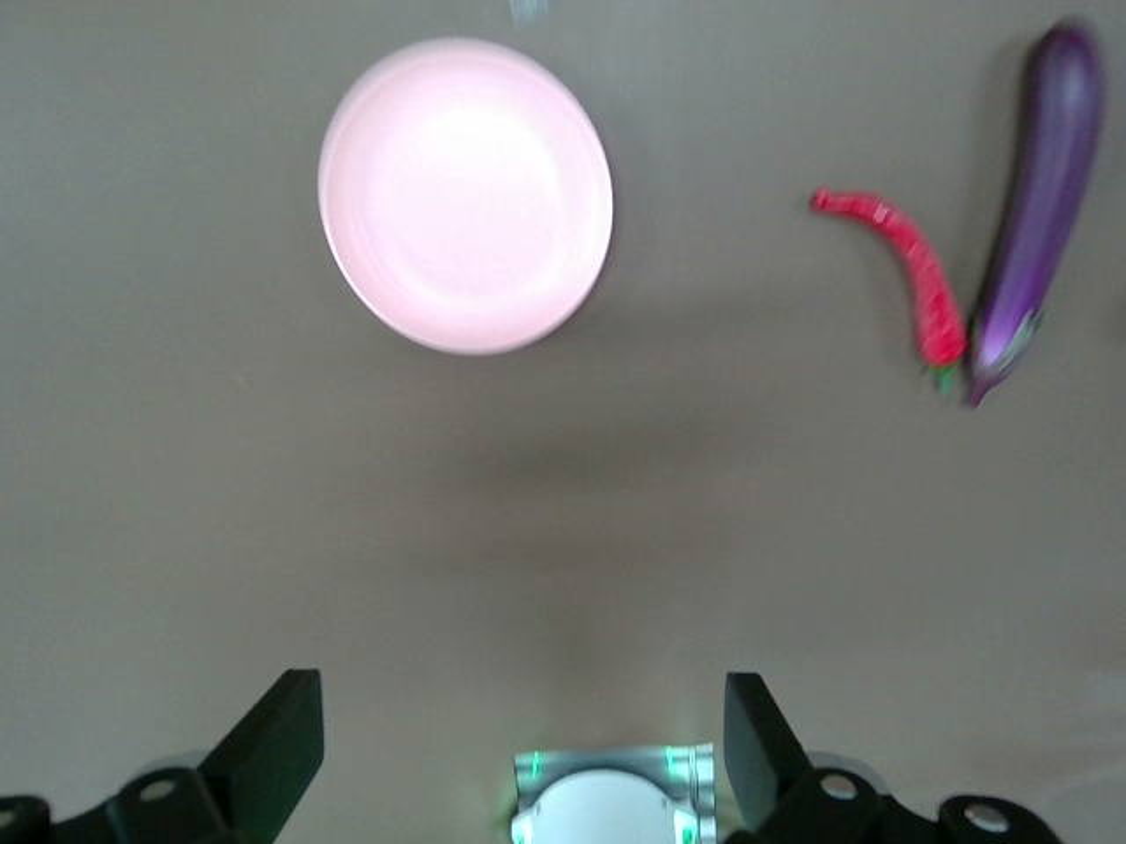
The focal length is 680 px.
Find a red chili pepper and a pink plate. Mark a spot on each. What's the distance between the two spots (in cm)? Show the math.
Red chili pepper: at (940, 324), depth ≈ 48.2 cm
Pink plate: at (467, 194), depth ≈ 46.9 cm
Offset across the image ≈ 34.6 cm
Depth offset = 48.2 − 46.9 = 1.3 cm
Straight-line distance = √(offset across the image² + depth offset²) = √(34.6² + 1.3²) = 34.6 cm
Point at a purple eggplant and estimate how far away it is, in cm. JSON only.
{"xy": [1065, 69], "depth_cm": 41.5}
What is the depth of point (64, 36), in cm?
45.0
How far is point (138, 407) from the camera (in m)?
0.544
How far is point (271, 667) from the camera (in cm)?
63.2
